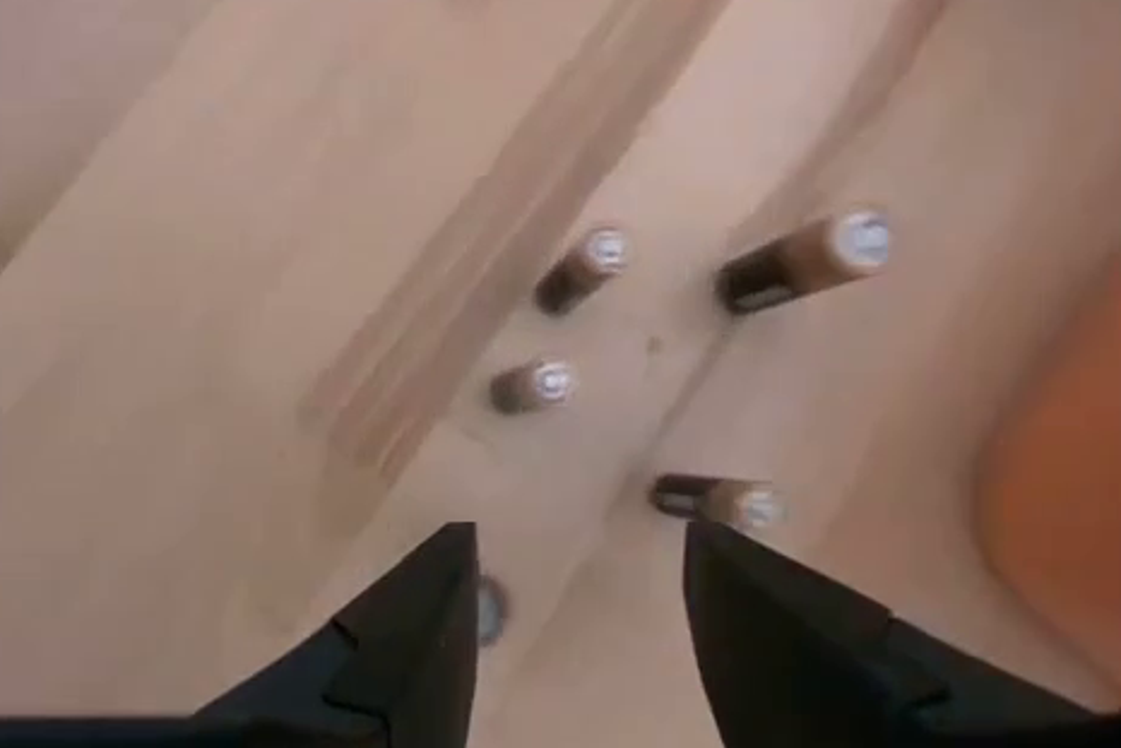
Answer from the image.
Input: I need the width of the copper-topped dark cylindrical battery at x=826, y=256.
Output: Approx. 1.2cm.
Input: camera to the copper-topped dark cylindrical battery at x=826, y=256 distance pls
Output: Approx. 14.2cm.
